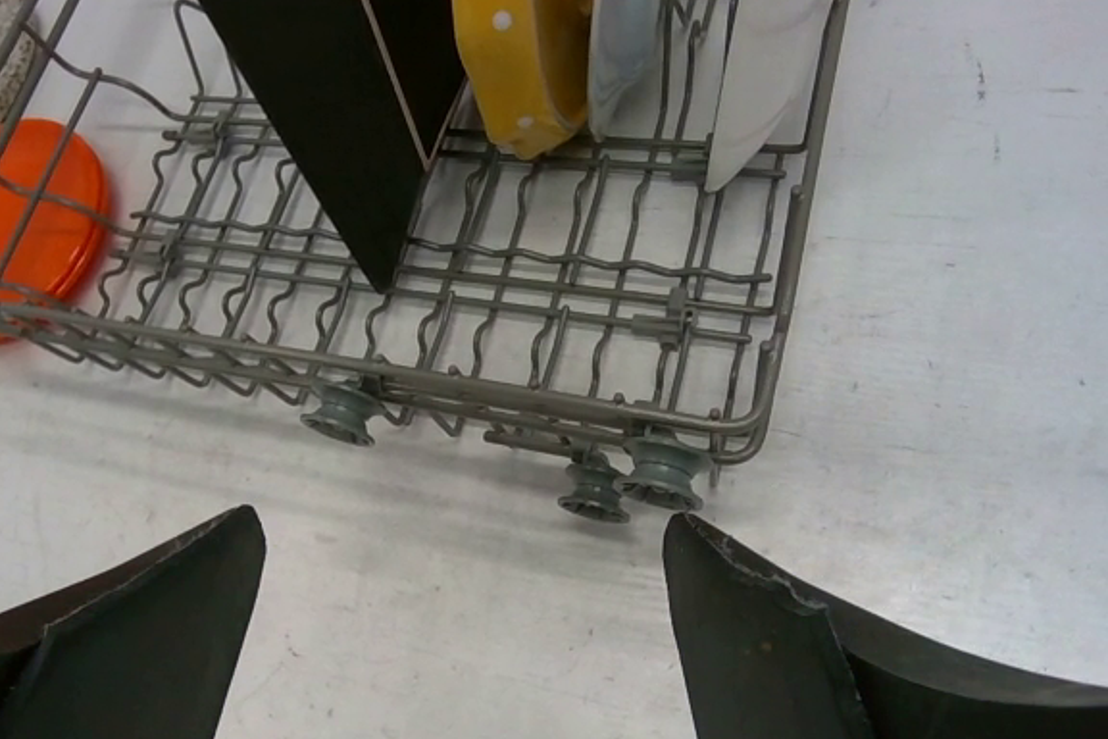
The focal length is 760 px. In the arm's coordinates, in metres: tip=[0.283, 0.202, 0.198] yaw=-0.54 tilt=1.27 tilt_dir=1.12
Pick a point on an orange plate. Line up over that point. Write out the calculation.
Orange plate: pixel (58, 249)
Spot straight below the gripper: (601, 638)
Offset right in the image ≈ -0.300 m
Offset up in the image ≈ 0.225 m
Image right, in the arm's axes = (cos(yaw), sin(yaw)) = (cos(-0.54), sin(-0.54)) = (0.858, -0.514)
Image up, in the arm's axes = (-sin(yaw), cos(yaw)) = (0.514, 0.858)
Move = offset right × image right + offset up × image up = -0.300 × (0.858, -0.514) + 0.225 × (0.514, 0.858) = (-0.142, 0.347) m
New position = tip + move = (0.283, 0.202) + (-0.142, 0.347) = (0.141, 0.549) m
Length of the move = √((-0.142)² + 0.347²) = 0.375 m
Lined up already (within 0.02 m)? 0.375 ≥ 0.02, so no
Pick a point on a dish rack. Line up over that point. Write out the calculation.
Dish rack: pixel (589, 306)
Spot straight below the gripper: (601, 638)
Offset right in the image ≈ 0.002 m
Offset up in the image ≈ 0.152 m
Image right, in the arm's axes = (cos(yaw), sin(yaw)) = (cos(-0.54), sin(-0.54)) = (0.858, -0.514)
Image up, in the arm's axes = (-sin(yaw), cos(yaw)) = (0.514, 0.858)
Move = offset right × image right + offset up × image up = 0.002 × (0.858, -0.514) + 0.152 × (0.514, 0.858) = (0.080, 0.129) m
New position = tip + move = (0.283, 0.202) + (0.080, 0.129) = (0.363, 0.331) m
Length of the move = √(0.080² + 0.129²) = 0.152 m
Lined up already (within 0.02 m)? 0.152 ≥ 0.02, so no
